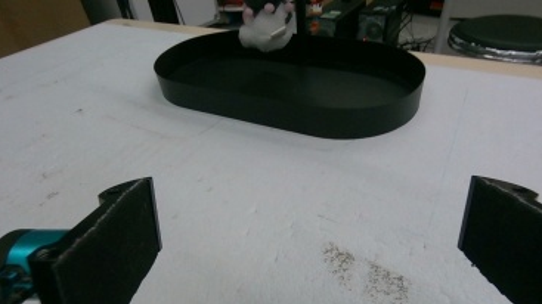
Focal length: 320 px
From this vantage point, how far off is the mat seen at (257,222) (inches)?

8.4 in

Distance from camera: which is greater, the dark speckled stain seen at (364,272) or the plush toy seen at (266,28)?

the plush toy

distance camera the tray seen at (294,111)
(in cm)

27.4 cm

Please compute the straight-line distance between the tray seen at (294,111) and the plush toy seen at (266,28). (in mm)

129 mm

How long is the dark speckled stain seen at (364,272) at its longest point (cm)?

4.6 cm

